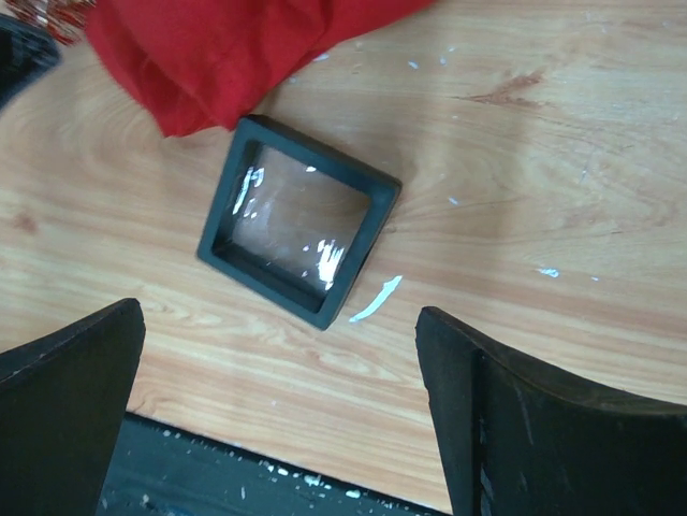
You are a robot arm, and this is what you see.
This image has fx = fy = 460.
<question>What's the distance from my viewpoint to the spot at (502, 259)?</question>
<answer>Around 19.2cm</answer>
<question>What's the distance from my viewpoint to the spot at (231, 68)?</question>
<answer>Around 17.1cm</answer>
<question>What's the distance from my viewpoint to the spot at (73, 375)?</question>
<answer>Around 9.8cm</answer>
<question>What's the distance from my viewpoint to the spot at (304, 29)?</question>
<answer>Around 16.3cm</answer>
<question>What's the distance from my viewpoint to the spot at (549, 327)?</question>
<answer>Around 19.7cm</answer>
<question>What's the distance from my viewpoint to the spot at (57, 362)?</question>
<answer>Around 9.2cm</answer>
